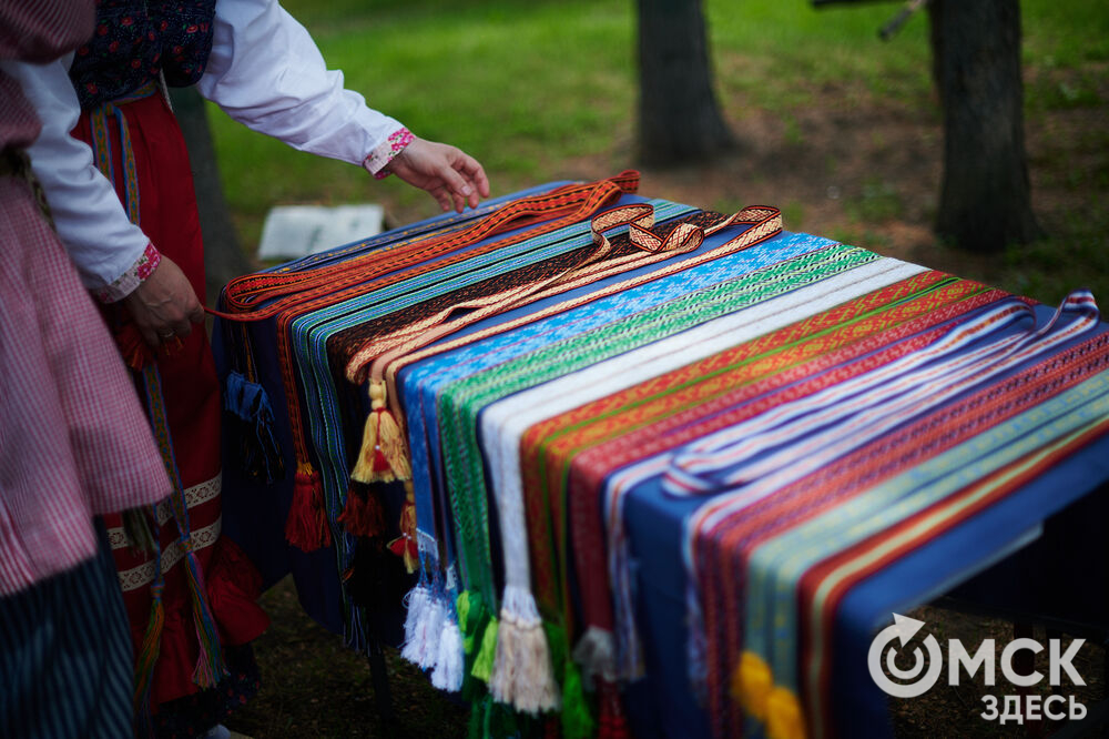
Report the point-to-point distance between the white tassel at (x=522, y=657) and the yellow tassel at (x=382, y=444). Give it in feet.
=> 1 foot.
Which is more close to camera, the red skirt or the yellow tassel at (x=382, y=444)?
[A] the red skirt
[B] the yellow tassel
=> B
The white tassel at (x=522, y=657) and the surface at (x=145, y=609): which one is nearer to the camera?
[A] the white tassel at (x=522, y=657)
[B] the surface at (x=145, y=609)
=> A
From this vantage point, how far off is the surface at (x=80, y=633)?
[A] 6 feet
[B] 4 feet
=> A
Is the surface at (x=219, y=633) less than 12 feet from the camera?
[A] No
[B] Yes
=> B
From this vantage point, how far off is the surface at (x=163, y=586)?
[A] 5 feet
[B] 7 feet
=> B
Between the red skirt at (x=184, y=414) and the surface at (x=145, y=609), how far is it (feet)?
=> 1 foot.
